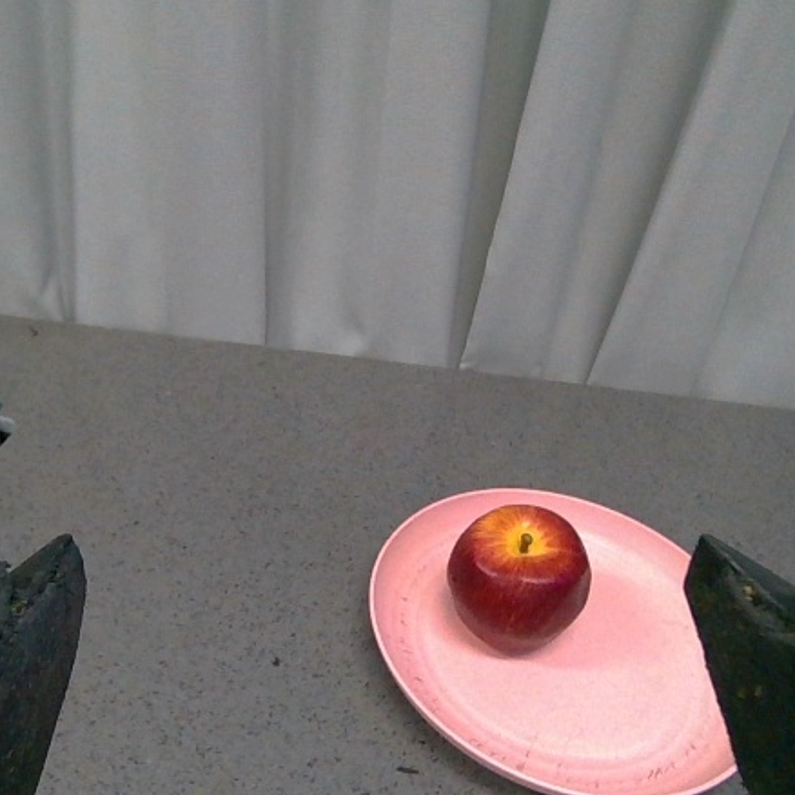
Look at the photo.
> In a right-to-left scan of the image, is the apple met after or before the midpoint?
before
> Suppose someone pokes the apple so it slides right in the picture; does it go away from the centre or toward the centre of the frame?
away from the centre
